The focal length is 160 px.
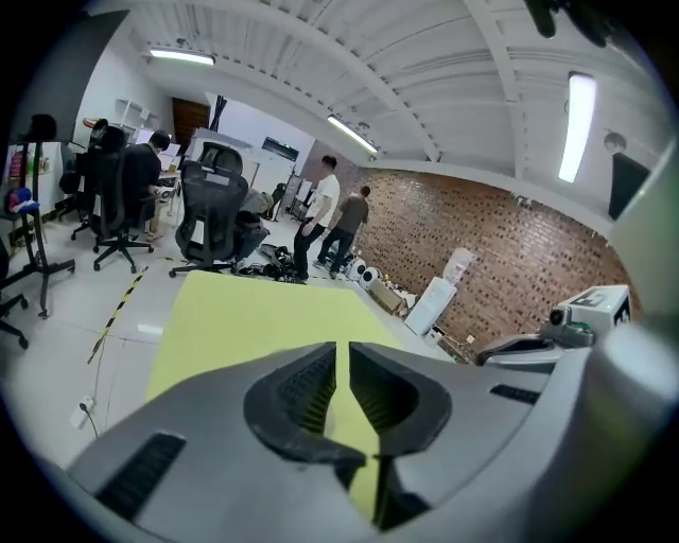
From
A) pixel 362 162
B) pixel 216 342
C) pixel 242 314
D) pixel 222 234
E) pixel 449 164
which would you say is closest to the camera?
pixel 216 342

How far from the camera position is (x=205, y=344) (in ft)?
0.728

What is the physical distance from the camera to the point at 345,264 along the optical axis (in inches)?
120.11

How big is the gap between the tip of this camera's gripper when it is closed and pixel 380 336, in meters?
0.419

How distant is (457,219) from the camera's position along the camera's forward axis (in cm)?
209.8

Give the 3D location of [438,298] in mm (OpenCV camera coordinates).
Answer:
(1309, 429, 1920)

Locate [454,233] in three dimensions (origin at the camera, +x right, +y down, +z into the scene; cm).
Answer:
(174.5, -50.1, 212.4)

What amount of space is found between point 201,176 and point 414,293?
2936 millimetres

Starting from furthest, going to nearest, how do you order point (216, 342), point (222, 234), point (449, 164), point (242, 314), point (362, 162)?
point (362, 162)
point (449, 164)
point (222, 234)
point (242, 314)
point (216, 342)

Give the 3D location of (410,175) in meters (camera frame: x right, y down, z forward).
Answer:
(1.418, -1.861, 2.862)

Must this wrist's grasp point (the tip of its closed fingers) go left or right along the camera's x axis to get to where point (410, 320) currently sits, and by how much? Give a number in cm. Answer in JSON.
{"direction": "right", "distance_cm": 101.0}

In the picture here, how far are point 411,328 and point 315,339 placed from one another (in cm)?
220.5

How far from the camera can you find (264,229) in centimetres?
157.2

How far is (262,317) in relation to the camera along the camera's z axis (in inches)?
13.86

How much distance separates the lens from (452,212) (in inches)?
85.35

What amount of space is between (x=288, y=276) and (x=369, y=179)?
335.6 centimetres

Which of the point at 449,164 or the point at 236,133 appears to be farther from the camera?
the point at 236,133

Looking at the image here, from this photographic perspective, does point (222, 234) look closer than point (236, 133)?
Yes

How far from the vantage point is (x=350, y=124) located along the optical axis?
9.137 ft

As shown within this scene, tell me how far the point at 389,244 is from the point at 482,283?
1.750 m

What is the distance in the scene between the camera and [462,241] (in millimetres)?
2023

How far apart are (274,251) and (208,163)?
150.9cm

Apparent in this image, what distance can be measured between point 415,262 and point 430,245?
0.377m

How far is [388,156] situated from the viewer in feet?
11.088

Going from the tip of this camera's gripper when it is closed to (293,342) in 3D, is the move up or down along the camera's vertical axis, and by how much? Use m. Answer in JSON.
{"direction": "down", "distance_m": 0.115}

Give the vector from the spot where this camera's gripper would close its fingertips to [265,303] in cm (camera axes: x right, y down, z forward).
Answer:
(-20.9, 4.7, 29.2)

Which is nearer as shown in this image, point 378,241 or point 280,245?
point 280,245
